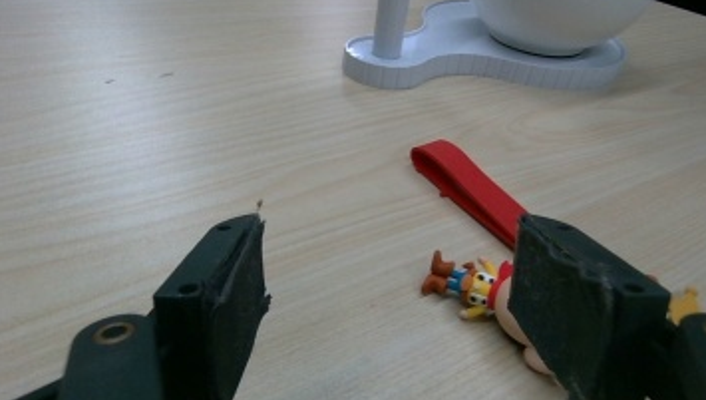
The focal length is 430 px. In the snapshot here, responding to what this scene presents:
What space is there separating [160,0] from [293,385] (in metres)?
0.368

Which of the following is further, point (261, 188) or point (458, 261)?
point (261, 188)

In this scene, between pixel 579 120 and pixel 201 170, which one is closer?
pixel 201 170

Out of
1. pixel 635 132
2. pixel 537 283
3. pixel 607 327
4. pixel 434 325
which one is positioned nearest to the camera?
pixel 607 327

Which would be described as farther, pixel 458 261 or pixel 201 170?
pixel 201 170

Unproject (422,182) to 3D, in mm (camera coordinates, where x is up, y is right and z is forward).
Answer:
(8, 34, 209)

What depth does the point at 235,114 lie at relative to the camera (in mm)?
242

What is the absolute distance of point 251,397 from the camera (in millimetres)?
122

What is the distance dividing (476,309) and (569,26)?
230 mm

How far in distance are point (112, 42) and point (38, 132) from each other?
0.117 meters

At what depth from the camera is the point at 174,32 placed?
323 mm

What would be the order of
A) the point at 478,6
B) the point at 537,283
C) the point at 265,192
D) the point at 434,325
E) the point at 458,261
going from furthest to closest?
the point at 478,6 > the point at 265,192 > the point at 458,261 > the point at 434,325 > the point at 537,283

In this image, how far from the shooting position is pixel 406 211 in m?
0.191

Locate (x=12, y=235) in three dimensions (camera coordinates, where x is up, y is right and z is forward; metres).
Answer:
(-0.013, -0.127, 0.159)

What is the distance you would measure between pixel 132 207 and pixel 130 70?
0.441 ft

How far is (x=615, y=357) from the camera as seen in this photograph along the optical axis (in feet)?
0.220

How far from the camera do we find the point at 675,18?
49.6cm

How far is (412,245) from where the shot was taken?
0.574 feet

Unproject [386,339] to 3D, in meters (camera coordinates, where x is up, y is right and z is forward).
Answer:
(-0.046, 0.011, 0.140)

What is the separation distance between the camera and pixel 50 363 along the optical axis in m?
0.124

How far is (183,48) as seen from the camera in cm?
30.4

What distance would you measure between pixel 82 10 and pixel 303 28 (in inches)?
6.74

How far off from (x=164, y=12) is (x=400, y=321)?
1.087 feet
